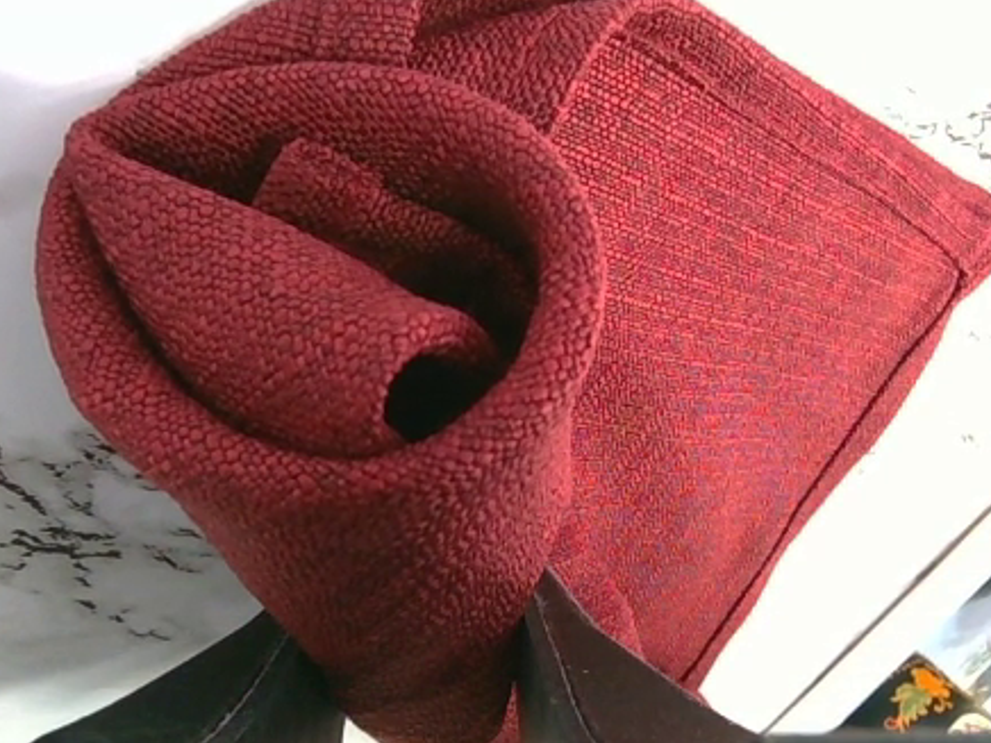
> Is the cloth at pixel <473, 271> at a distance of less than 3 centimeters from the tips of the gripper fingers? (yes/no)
no
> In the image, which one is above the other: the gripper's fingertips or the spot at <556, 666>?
the gripper's fingertips
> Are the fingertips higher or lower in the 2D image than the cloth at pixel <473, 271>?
lower
